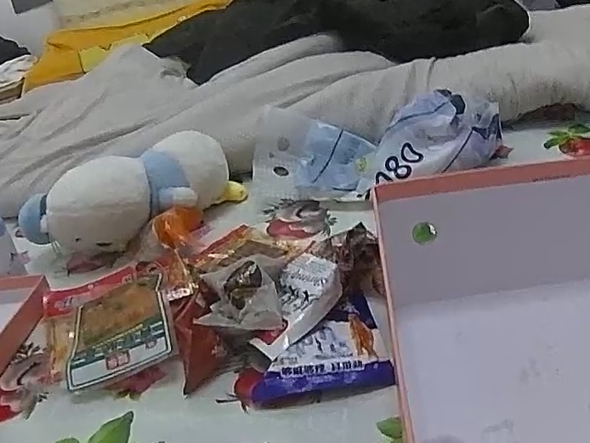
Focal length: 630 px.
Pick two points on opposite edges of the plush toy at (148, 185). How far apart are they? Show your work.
Actual size ≈ 26.3 cm
Opposite edges: (26, 236), (223, 154)
Apparent size = √((223 − 26)² + (236 − 154)²) = 213 px
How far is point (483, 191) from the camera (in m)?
0.487
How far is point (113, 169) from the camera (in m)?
0.701
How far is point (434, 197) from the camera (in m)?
0.494
